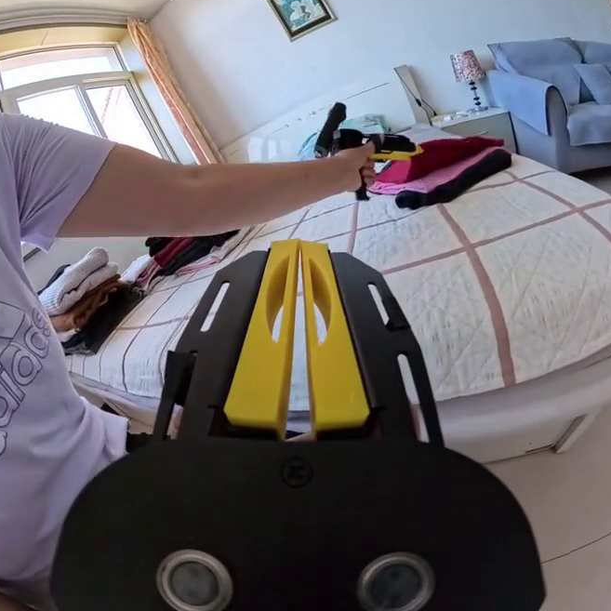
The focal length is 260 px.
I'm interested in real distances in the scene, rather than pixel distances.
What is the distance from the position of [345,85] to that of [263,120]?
864mm

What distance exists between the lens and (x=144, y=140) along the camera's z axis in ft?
6.541

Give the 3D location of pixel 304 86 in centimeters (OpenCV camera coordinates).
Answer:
(-0.1, -197.0, 182.0)

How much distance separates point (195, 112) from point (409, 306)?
297.0 centimetres

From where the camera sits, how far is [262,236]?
80.7cm

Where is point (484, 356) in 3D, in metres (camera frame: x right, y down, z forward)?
(0.179, 0.055, 0.224)

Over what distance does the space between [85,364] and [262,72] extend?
264.5 centimetres

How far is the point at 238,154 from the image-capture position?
7.786 ft

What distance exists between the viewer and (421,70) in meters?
1.490

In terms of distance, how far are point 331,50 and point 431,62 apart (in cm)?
89.0

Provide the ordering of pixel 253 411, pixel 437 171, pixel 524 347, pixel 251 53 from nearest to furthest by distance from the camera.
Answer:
pixel 253 411 → pixel 524 347 → pixel 437 171 → pixel 251 53

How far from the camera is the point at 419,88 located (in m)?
1.603

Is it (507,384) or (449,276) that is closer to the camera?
(507,384)

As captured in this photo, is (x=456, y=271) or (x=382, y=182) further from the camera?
(x=382, y=182)

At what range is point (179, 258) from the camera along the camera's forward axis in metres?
0.838

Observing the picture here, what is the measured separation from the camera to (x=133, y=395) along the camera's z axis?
546 mm

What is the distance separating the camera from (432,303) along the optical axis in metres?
0.273

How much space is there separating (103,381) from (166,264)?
46.5 cm

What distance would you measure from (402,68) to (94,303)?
2.632 metres

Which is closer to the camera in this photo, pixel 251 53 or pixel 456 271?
pixel 456 271

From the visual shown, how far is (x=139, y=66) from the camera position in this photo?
1618 mm

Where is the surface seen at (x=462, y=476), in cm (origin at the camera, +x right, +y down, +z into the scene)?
(3.5, 3.9, 4.6)

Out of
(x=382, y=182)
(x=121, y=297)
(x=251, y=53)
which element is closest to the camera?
(x=382, y=182)
